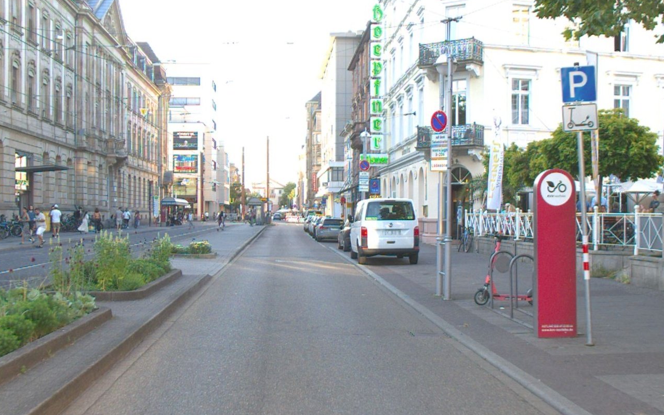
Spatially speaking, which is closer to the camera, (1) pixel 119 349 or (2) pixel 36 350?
(2) pixel 36 350

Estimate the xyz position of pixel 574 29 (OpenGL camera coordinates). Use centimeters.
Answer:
(316, 221, -1106)

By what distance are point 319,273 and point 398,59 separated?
33966mm

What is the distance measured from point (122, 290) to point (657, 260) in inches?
409

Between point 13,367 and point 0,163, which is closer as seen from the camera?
point 13,367

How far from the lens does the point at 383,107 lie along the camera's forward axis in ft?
186

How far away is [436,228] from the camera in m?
42.0

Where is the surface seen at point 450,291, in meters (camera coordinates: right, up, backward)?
(2.19, -1.49, -15.65)

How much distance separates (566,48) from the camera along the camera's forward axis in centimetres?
4210

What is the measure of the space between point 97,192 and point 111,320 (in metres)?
64.0

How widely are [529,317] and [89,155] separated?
203ft

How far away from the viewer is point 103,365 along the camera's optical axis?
7.62m

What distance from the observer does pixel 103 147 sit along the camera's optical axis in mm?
74276

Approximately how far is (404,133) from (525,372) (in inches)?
1677

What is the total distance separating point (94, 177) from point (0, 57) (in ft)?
73.0

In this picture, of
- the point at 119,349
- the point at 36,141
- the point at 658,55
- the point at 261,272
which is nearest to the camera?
the point at 119,349

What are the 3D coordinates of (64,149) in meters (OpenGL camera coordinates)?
(-20.63, 4.28, -64.03)

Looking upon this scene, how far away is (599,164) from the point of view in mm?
19951

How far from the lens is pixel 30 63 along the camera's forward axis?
182ft

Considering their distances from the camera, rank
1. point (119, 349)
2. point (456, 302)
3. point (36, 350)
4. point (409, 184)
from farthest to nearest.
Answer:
point (409, 184) > point (456, 302) > point (119, 349) > point (36, 350)

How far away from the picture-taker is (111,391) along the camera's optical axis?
7.01m

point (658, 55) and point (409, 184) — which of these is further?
point (409, 184)

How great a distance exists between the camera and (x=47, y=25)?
60.0 meters
